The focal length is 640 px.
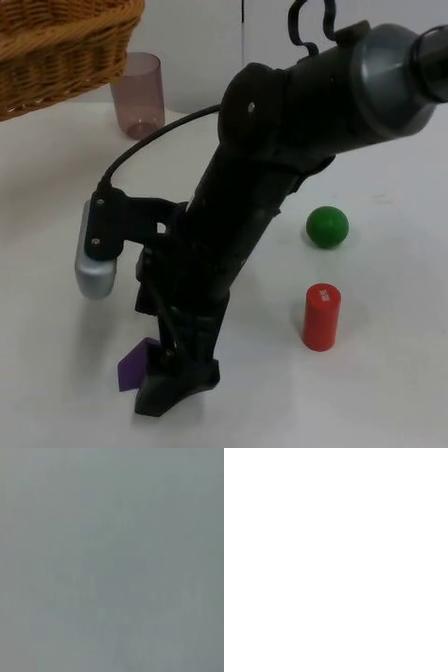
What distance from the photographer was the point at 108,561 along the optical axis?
6.34 inches

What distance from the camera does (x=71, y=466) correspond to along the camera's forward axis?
167 mm

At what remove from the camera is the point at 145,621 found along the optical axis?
157mm

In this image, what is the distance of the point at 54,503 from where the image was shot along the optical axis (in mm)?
166

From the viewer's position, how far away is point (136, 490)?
0.163 meters

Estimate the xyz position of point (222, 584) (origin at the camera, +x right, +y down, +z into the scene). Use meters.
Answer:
(0.027, 0.006, 0.154)

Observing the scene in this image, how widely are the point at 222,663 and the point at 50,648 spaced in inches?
1.67

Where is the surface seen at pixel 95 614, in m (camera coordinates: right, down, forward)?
(-0.004, 0.014, 0.159)

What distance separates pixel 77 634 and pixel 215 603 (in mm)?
35

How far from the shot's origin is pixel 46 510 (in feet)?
0.546

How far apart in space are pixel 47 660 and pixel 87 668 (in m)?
0.010

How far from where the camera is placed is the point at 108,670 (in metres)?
0.156

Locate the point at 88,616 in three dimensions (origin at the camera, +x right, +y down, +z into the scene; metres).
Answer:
(-0.006, 0.014, 0.160)

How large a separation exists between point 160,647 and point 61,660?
0.081 feet

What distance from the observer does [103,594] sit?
0.524 feet

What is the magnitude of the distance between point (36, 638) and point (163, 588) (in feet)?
0.111

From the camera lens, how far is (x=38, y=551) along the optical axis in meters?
0.165
